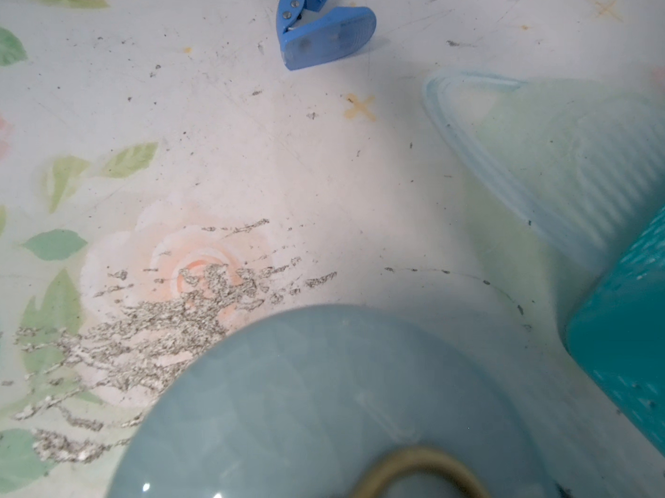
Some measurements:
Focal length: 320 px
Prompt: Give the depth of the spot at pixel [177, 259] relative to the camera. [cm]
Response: 15.6 centimetres

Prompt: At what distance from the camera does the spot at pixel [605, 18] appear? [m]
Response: 0.254 metres

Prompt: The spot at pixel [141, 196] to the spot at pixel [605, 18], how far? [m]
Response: 0.355 metres

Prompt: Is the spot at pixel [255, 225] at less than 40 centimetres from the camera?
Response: yes

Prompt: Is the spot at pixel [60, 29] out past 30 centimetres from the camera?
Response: no

